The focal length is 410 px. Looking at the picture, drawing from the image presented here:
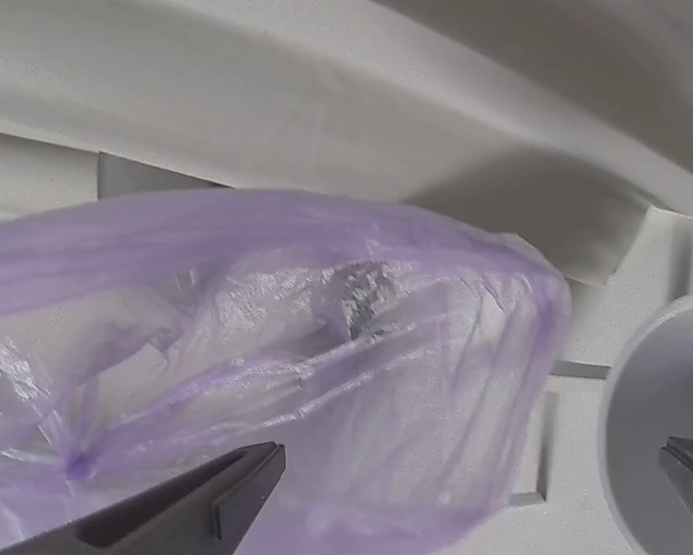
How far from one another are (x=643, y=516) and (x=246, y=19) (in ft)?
1.82

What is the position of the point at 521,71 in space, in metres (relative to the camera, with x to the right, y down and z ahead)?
(0.129, -0.162, 0.274)

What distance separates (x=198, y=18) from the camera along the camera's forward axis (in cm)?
34.9

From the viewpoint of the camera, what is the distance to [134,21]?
1.128ft

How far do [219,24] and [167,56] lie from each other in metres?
0.06

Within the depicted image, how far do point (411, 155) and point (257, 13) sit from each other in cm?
20.9

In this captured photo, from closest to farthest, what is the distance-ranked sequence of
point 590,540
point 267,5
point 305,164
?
point 267,5, point 305,164, point 590,540

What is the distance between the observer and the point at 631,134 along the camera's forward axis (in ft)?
0.99

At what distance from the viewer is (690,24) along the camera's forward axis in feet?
0.67

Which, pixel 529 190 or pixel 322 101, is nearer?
pixel 322 101

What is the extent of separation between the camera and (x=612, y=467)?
279 millimetres

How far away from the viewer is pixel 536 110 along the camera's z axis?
33.1 cm

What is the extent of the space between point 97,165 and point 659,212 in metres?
0.91

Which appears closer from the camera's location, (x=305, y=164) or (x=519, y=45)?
(x=519, y=45)

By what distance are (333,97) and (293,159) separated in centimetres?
7.5

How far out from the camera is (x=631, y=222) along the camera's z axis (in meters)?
0.51

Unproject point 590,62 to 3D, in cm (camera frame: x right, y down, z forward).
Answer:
(20.2, -18.8, 28.1)

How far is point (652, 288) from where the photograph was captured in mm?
488

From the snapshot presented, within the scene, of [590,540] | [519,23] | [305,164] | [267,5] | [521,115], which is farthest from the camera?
[590,540]

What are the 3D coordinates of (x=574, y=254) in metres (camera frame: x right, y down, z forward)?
(0.321, -0.030, 0.518)

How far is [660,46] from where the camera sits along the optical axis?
0.881 ft

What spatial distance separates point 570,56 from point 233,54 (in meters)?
0.31

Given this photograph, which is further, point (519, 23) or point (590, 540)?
point (590, 540)
